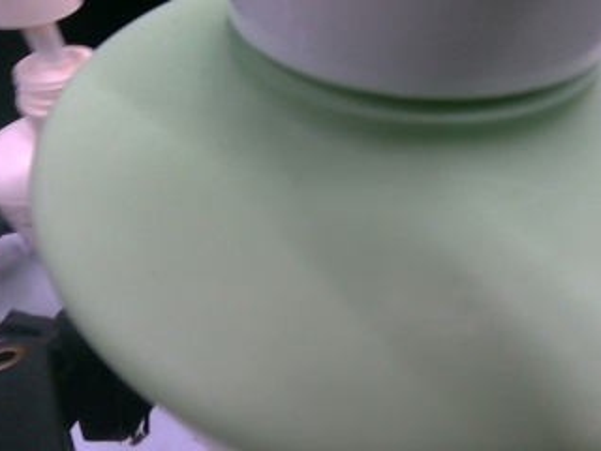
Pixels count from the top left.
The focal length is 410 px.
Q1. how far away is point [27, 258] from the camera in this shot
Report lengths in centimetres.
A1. 36.1 cm

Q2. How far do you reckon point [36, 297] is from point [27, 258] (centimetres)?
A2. 4.4 cm

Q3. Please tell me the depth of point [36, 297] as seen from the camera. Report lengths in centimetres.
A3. 33.7 cm

